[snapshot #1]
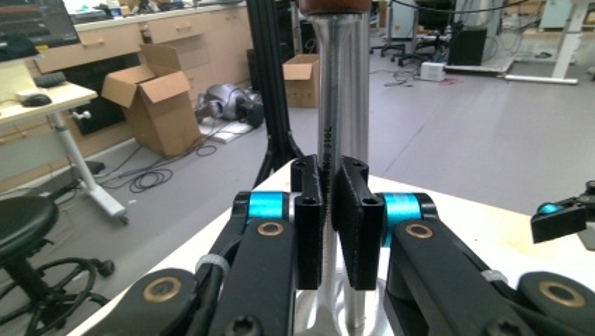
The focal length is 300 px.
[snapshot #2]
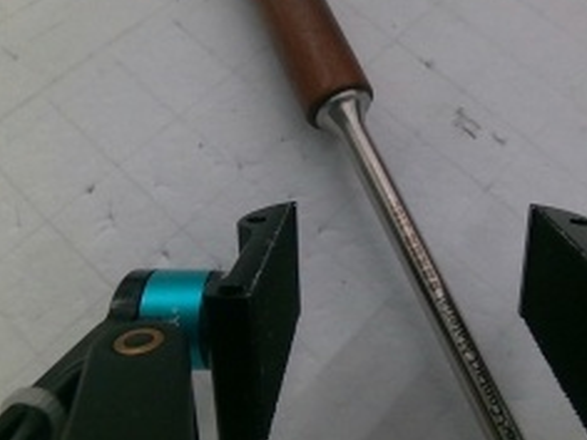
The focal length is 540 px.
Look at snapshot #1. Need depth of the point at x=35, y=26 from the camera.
From the lens, the point at x=35, y=26 is about 1.31 m away.
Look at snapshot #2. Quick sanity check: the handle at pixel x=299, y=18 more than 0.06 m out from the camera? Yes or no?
yes
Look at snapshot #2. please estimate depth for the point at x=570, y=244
The distance between the camera and the point at x=570, y=244 comes out to 0.08 m.
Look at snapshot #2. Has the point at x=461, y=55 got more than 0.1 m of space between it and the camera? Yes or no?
yes
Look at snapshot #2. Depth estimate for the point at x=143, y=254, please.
The camera is separated from the point at x=143, y=254 by 0.13 m.
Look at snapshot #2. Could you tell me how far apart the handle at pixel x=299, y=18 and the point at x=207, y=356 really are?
A string stretched from the handle at pixel x=299, y=18 to the point at x=207, y=356 would measure 0.09 m.
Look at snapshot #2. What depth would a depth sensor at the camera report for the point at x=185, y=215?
Along the camera's viewing axis, the point at x=185, y=215 is 0.13 m out.
